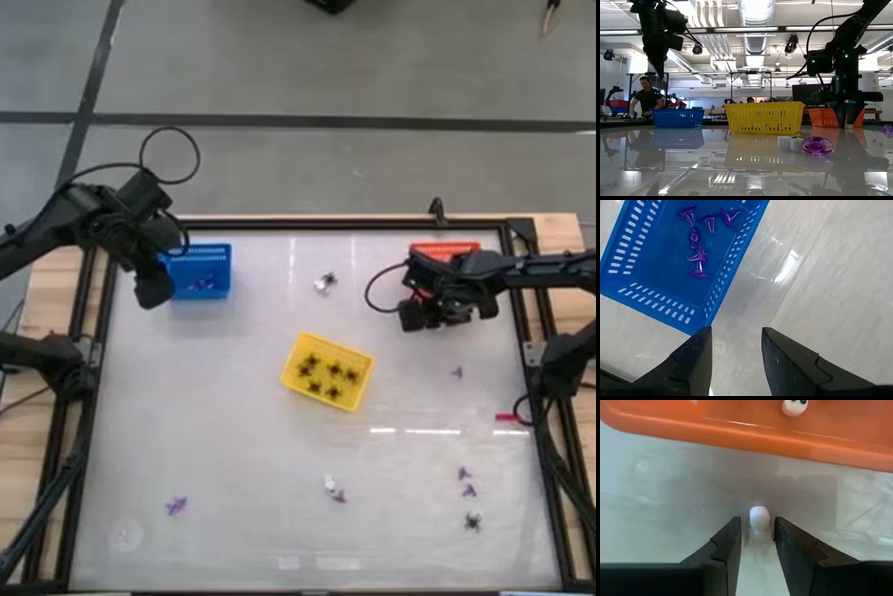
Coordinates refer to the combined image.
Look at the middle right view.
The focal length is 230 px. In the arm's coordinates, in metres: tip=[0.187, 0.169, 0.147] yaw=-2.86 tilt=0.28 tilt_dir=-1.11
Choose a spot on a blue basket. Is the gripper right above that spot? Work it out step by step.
Blue basket: pixel (631, 274)
Spot straight below the gripper: (733, 304)
Offset right in the picture ≈ -0.111 m
Offset up in the picture ≈ 0.035 m
Picture right, in the arm's axes = (cos(yaw), sin(yaw)) = (cos(-2.86), sin(-2.86)) = (-0.961, -0.278)
Picture up, in the arm's axes = (-sin(yaw), cos(yaw)) = (0.278, -0.961)
Move = offset right × picture right + offset up × picture up = -0.111 × (-0.961, -0.278) + 0.035 × (0.278, -0.961) = (0.116, -0.003) m
Goal = tip + move = (0.187, 0.169) + (0.116, -0.003) = (0.303, 0.166) m
Length of the move = √(0.116² + (-0.003)²) = 0.116 m
Lined up (within 0.02 m)? 0.116 ≥ 0.02, so no
